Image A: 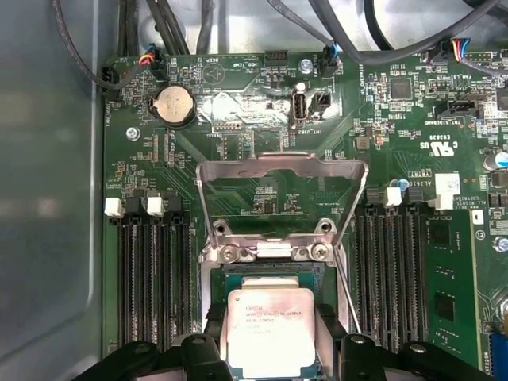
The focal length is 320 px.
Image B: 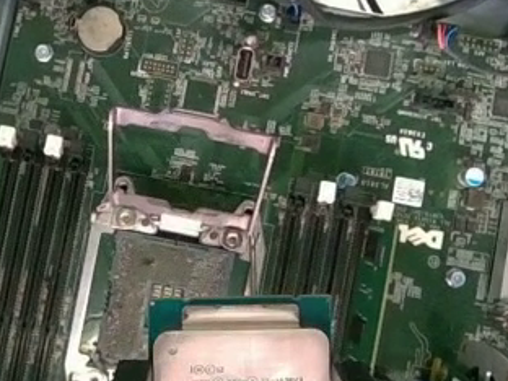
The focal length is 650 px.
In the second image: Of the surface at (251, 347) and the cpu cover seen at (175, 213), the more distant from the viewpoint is the cpu cover seen at (175, 213).
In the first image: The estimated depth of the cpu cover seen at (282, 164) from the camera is 7 inches.
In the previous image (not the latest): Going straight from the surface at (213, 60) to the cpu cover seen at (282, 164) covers 3 inches.
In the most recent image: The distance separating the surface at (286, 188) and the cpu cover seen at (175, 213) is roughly 2 inches.
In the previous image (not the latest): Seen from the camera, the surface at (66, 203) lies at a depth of 6 inches.
